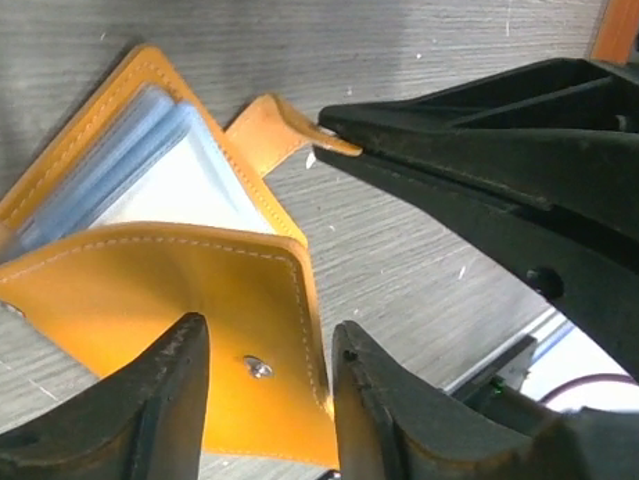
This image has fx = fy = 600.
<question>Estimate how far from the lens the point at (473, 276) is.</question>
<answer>About 0.393 m</answer>
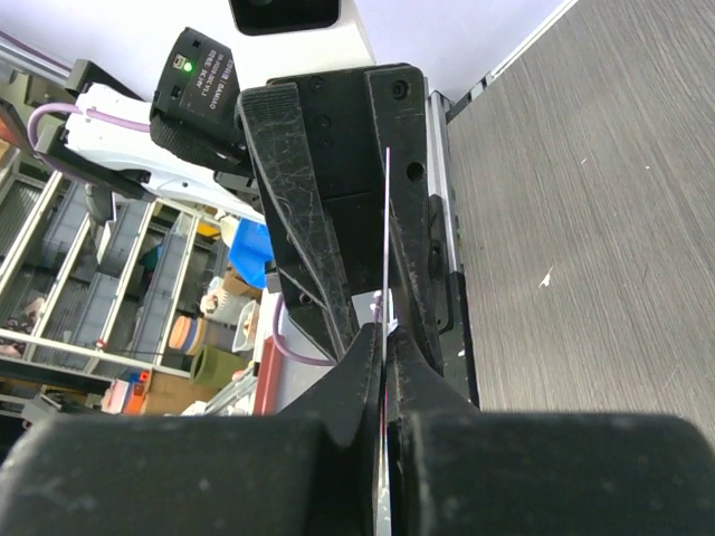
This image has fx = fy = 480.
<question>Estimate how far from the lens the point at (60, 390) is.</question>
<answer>About 3.758 m</answer>
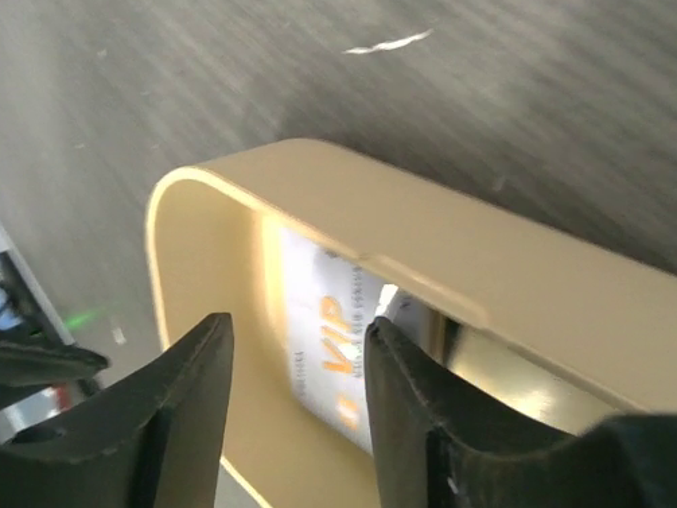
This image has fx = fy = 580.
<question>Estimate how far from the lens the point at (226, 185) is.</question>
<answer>About 0.130 m</answer>
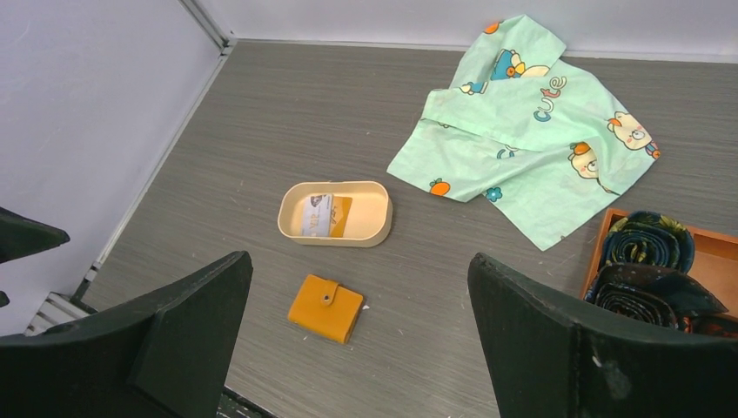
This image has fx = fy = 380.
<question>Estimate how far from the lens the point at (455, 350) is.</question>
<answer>About 0.506 m</answer>
